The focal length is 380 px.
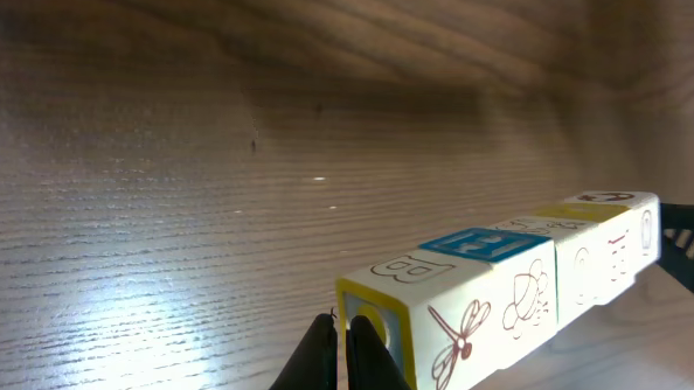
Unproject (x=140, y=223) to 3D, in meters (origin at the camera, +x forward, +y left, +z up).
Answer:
(0.159, 0.088, -0.012)

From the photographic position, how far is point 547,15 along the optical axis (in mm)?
270

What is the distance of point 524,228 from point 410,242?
0.109 meters

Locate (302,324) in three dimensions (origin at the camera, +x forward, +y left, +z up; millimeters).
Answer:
(207, 25, -71)

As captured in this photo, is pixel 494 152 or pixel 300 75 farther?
pixel 494 152

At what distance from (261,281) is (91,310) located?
0.073 metres

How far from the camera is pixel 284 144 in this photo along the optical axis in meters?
0.187

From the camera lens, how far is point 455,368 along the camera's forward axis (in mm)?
93

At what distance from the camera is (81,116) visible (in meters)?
0.143

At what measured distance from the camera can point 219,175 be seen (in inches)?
6.80

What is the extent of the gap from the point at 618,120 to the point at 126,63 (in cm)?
38.3

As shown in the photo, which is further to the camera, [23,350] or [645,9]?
[645,9]

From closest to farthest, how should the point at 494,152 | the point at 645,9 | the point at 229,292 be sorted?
the point at 229,292
the point at 494,152
the point at 645,9

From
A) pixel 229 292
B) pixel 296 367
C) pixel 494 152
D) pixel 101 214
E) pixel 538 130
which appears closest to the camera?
pixel 296 367

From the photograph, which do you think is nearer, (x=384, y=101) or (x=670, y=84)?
(x=384, y=101)

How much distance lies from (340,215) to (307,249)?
0.026 m

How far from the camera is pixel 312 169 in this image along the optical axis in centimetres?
19.6

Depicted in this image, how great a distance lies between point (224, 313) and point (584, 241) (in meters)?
0.156

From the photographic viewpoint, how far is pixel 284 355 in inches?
8.04

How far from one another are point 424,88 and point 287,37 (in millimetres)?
87

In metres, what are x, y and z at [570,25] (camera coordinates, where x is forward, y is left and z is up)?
(0.285, -0.168, 0.127)

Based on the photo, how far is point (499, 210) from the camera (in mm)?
276

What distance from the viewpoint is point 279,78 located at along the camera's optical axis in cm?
18.0
